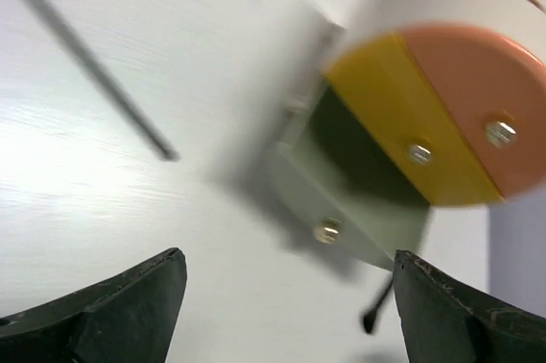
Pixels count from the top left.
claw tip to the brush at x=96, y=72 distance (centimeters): 25.7
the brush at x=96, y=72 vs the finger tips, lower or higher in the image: higher
